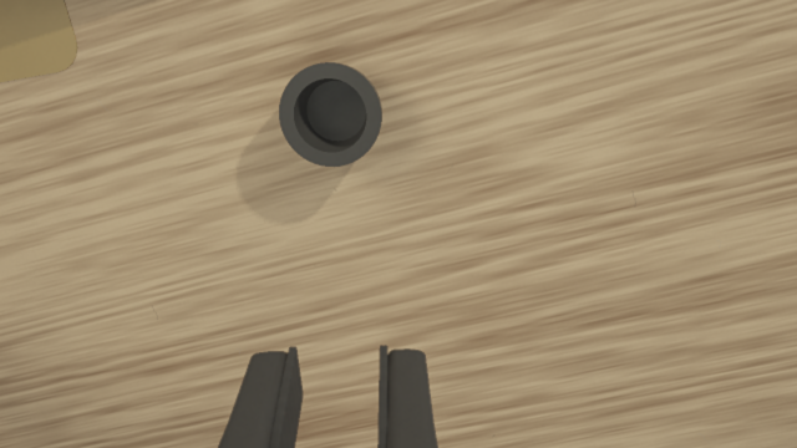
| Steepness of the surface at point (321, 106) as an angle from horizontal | 0° |
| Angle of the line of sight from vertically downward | 17° |
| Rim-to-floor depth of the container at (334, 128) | 14 millimetres |
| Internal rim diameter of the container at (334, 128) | 24 millimetres |
